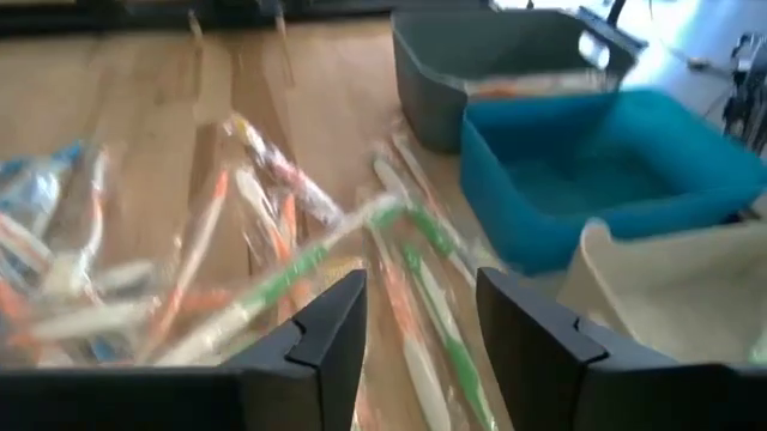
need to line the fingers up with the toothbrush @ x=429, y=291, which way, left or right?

right

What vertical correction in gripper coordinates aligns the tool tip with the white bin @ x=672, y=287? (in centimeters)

down by 8.2 cm

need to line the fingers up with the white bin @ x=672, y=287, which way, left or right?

right

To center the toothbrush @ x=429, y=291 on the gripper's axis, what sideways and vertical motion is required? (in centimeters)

right by 1.3 cm; down by 7.6 cm

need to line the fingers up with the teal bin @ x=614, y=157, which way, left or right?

right

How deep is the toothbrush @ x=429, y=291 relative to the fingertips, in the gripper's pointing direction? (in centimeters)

11.9 cm

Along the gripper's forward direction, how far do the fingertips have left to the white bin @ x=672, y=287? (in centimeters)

13.1 cm

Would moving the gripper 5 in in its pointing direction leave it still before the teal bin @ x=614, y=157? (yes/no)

yes

